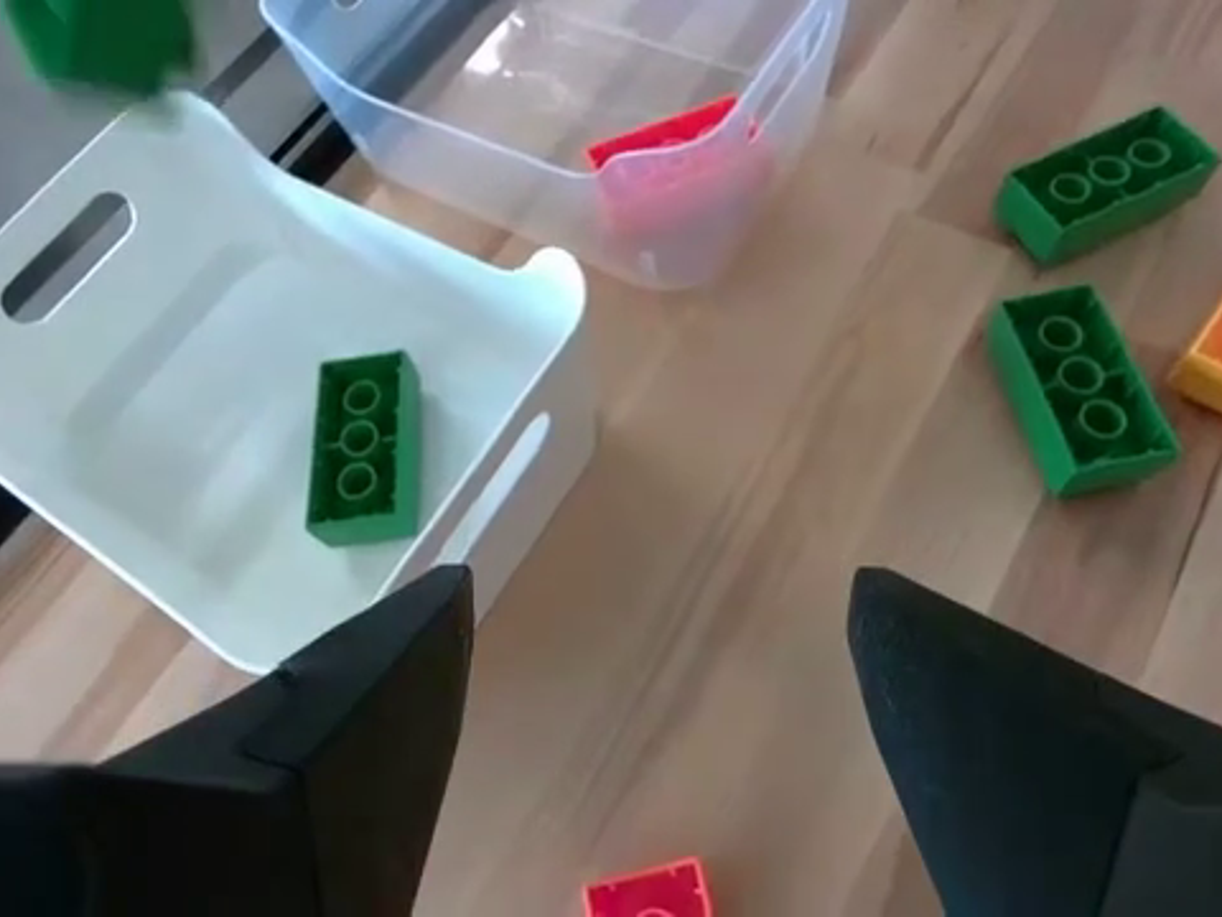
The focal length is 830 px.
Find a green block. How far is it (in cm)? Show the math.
Pixel: (1113, 179)
Opposite edges: (1086, 139), (1127, 230)
Size in the image = √((1127 − 1086)² + (230 − 139)²) = 100 px
Physical size ≈ 3.6 cm
Distance from the camera = focal length × physical size / size in the image = 830 × 3.6 / 100 = 29.9 cm
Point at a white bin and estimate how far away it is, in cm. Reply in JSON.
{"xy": [128, 406], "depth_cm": 33.0}
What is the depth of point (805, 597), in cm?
26.1
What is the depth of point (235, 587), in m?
0.290
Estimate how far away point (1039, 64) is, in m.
0.342
